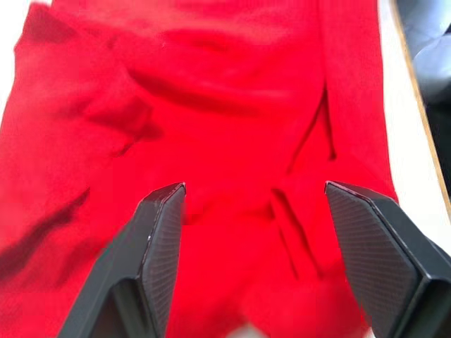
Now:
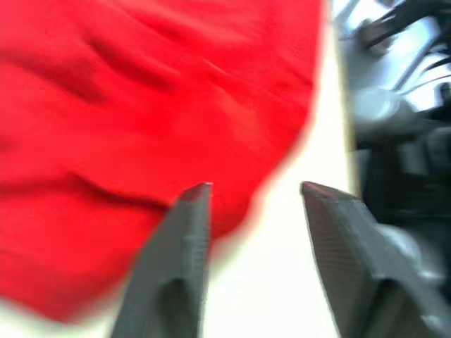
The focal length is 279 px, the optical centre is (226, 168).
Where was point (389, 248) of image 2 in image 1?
on the gripper
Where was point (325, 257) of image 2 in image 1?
on the gripper
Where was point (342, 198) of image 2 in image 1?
on the gripper
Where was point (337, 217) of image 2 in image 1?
on the gripper
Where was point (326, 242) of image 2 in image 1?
on the gripper
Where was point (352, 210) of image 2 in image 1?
on the gripper
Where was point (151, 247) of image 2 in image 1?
on the gripper
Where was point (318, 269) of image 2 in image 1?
on the gripper
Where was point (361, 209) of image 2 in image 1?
on the gripper
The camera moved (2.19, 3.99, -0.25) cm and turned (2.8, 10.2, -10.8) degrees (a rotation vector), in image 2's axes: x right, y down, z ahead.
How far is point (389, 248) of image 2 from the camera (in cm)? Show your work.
In image 1: it moves with the camera, so can't triangulate
Depth by eye ~ 6.2 cm
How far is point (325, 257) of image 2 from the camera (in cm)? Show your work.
In image 1: it moves with the camera, so can't triangulate
Depth by eye ~ 7.7 cm
